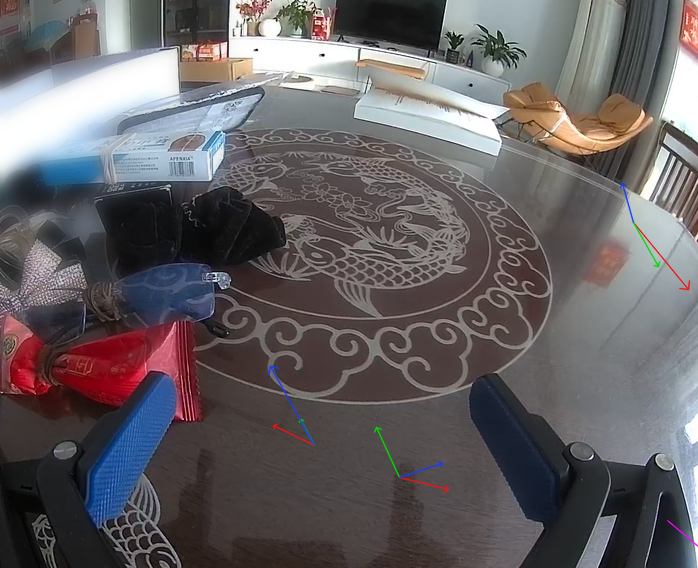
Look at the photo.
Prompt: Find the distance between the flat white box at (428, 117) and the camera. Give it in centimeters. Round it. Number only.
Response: 43

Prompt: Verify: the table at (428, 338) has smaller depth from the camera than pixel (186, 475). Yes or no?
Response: No

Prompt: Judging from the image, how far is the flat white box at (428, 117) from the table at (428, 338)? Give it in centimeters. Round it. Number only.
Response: 36

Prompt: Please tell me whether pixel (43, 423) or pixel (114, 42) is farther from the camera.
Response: pixel (114, 42)

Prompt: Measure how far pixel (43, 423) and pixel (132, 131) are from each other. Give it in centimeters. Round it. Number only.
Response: 24

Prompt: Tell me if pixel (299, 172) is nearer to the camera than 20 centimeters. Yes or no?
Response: No

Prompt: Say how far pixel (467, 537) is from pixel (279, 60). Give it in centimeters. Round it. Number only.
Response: 329

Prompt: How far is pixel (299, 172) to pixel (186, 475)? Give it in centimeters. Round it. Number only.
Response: 26

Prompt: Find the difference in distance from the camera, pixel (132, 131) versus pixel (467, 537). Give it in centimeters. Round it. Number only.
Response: 12

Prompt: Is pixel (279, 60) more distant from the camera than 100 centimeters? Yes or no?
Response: Yes

